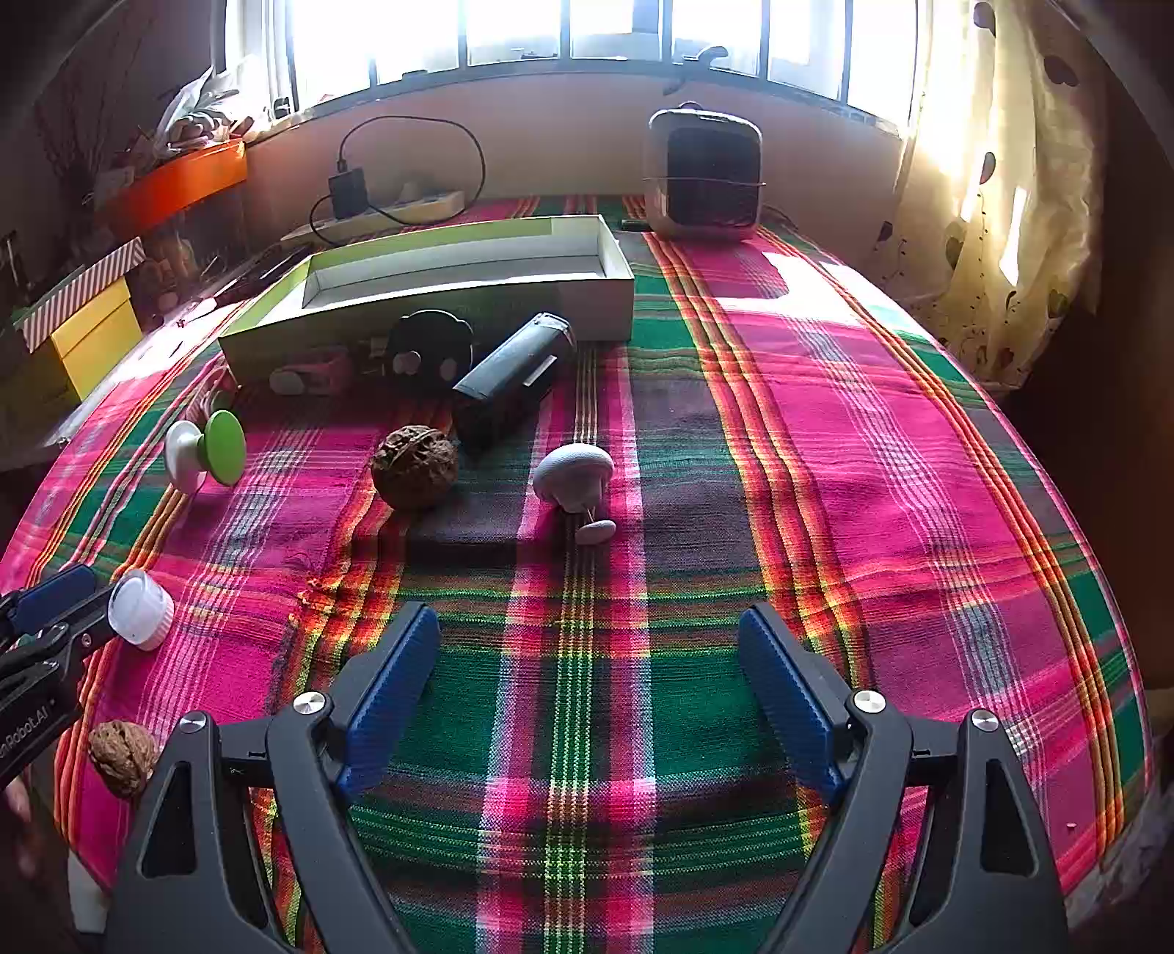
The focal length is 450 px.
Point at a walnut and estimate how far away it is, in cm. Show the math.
Position in the image: (414, 466)
Opposite edges: (396, 509), (433, 427)
Span in the image = √((433 − 396)² + (509 − 427)²) = 90 px
Actual span ≈ 3.0 cm
Depth = focal length × actual span / span in the image = 450 × 3.0 / 90 = 15.0 cm
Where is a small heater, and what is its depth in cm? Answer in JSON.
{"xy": [704, 175], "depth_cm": 32.1}
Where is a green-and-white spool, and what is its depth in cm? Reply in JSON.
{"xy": [205, 448], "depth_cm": 13.6}
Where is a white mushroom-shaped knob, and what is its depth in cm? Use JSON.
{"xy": [574, 473], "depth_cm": 13.4}
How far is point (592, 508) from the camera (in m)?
0.14
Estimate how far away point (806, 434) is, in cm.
17.7
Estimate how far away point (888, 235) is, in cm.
53.1
